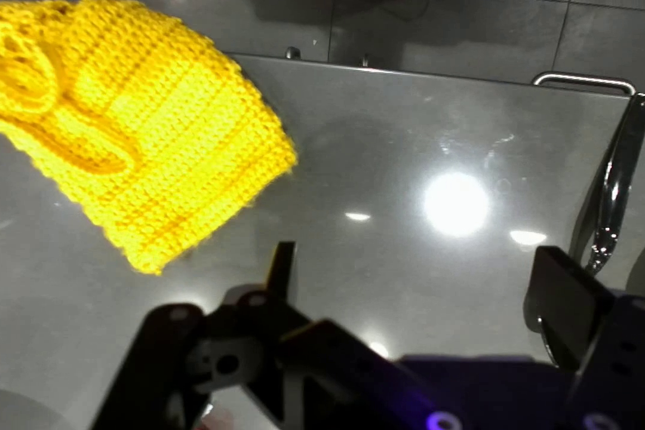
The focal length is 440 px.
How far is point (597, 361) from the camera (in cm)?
8.8
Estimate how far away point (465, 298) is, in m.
0.392
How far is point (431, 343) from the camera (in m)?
0.409
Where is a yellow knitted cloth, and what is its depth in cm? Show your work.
Location: (111, 91)
Endpoints: (47, 176), (184, 26)
Size in pixels = sqrt((184 - 47)^2 + (176 - 26)^2) = 203 px
True size ≈ 15.8 cm
Distance from the camera = focal length * true size / size in pixels = 440 * 15.8 / 203 = 34.2 cm
